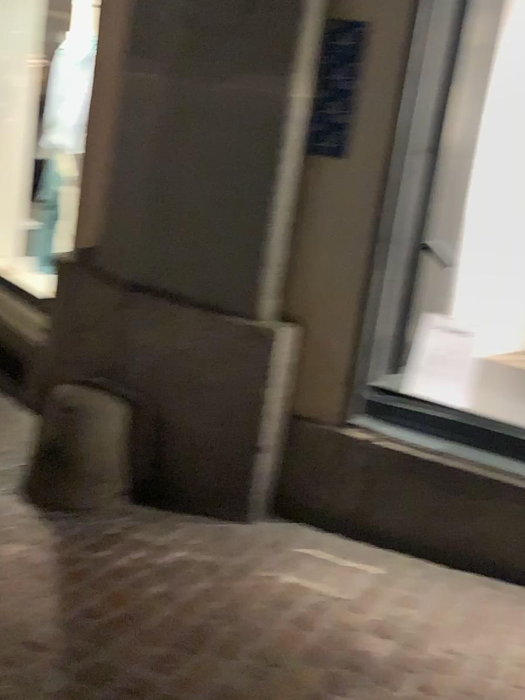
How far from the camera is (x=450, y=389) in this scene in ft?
11.6

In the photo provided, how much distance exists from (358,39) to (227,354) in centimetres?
118

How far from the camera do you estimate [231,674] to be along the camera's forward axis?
7.91ft

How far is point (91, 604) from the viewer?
266cm

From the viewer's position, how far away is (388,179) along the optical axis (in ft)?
10.2

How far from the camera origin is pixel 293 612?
2716mm

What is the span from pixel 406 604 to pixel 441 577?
28 centimetres

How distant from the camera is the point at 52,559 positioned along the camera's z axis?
2902 millimetres

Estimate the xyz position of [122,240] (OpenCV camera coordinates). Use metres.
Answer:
(-0.52, -0.40, 3.41)

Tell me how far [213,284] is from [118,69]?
845 mm

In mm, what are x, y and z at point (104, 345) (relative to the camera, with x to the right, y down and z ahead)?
(-602, -17, 3541)

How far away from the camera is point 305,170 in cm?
314

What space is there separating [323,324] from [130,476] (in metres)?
0.89

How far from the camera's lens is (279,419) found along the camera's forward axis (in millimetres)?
3313

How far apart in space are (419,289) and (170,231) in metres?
1.58

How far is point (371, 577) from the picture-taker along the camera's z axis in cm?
297

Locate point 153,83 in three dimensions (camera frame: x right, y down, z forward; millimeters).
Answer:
(-389, -946, 3236)
